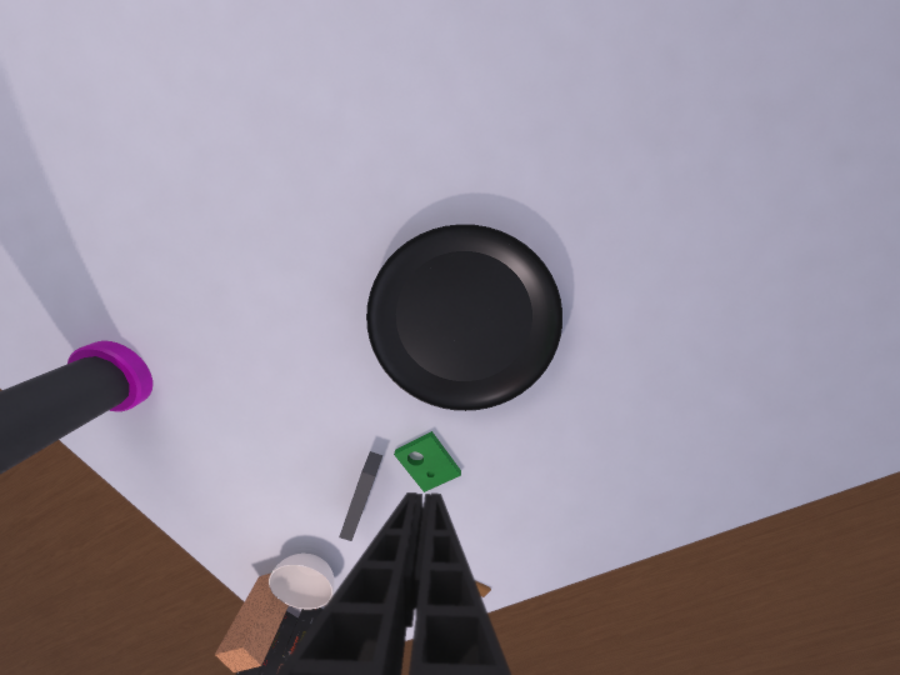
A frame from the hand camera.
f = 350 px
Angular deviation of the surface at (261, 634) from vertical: 0°
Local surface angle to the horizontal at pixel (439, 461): 1°
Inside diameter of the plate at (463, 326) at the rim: 20.4 centimeters
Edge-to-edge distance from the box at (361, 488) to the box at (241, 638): 16.9 centimeters
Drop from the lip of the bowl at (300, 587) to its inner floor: 3.4 centimeters
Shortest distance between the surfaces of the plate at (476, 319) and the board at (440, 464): 5.5 centimeters
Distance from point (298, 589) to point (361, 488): 26.3 centimeters
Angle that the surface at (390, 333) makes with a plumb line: 67°
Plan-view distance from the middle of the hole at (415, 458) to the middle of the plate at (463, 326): 19.6 centimeters
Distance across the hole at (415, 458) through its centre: 2.2 centimeters
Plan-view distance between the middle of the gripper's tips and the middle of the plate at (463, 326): 2.3 centimeters
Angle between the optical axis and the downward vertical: 21°
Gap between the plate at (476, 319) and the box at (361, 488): 11.5 centimeters
